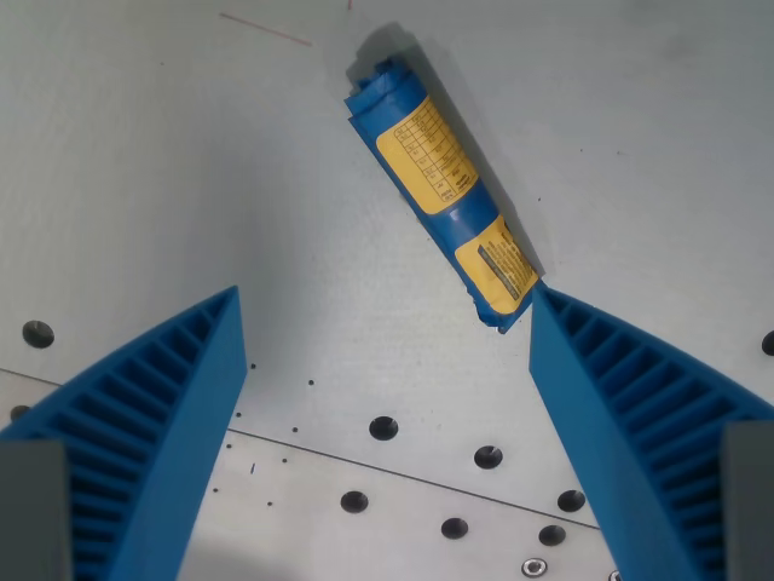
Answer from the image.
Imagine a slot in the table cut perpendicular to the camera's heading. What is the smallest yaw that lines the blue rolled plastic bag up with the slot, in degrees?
57 degrees

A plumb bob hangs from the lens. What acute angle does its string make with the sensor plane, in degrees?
65 degrees

